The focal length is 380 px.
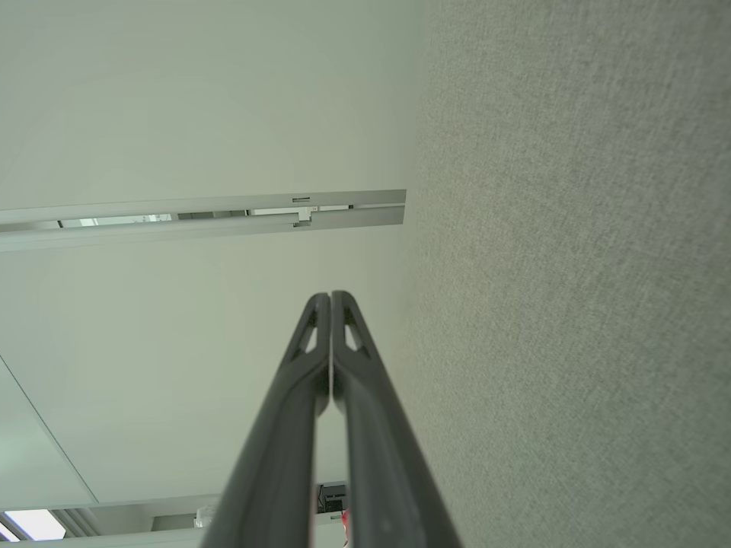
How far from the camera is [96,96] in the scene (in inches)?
22.99

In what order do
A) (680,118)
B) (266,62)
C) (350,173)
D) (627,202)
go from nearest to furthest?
(680,118) → (627,202) → (266,62) → (350,173)

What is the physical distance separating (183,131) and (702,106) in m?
0.704

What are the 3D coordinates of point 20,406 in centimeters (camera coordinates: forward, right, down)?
(89.5, -93.8, 36.5)

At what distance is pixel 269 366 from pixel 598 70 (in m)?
0.920

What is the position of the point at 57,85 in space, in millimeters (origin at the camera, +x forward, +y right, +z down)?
(563, -520, -322)

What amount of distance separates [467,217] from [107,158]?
2.221ft

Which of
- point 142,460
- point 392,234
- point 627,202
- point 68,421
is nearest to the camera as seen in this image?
point 627,202

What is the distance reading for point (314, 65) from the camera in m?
0.630

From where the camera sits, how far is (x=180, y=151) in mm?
657

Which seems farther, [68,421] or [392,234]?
[68,421]

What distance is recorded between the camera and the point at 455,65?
29.5 centimetres

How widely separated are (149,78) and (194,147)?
0.131 m

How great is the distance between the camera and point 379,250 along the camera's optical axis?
2.758 ft

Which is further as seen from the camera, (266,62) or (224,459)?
(224,459)

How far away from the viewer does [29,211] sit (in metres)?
0.648

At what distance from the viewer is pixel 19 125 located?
58.0cm

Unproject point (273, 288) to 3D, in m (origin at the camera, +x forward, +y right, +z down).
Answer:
(0.846, -0.210, 0.033)

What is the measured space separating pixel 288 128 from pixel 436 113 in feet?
1.360

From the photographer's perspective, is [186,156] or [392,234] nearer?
[186,156]

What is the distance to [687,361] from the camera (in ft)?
0.463

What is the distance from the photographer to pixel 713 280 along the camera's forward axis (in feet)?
0.431

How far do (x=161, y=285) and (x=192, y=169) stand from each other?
28.2cm
